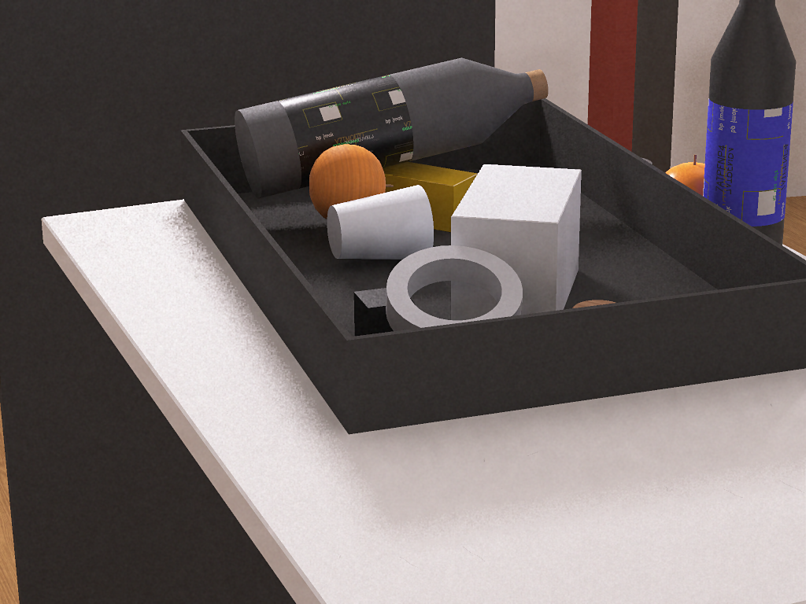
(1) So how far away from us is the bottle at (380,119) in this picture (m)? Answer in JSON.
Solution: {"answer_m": 1.72}
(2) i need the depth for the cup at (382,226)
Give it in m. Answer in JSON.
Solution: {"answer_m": 1.61}
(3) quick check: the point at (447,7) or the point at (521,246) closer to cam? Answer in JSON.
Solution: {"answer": "point at (521,246)"}
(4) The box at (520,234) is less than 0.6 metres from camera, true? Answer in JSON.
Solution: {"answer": false}
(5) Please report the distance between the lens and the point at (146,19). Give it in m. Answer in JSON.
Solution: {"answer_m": 2.08}
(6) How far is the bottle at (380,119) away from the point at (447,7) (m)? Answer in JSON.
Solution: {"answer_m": 0.55}
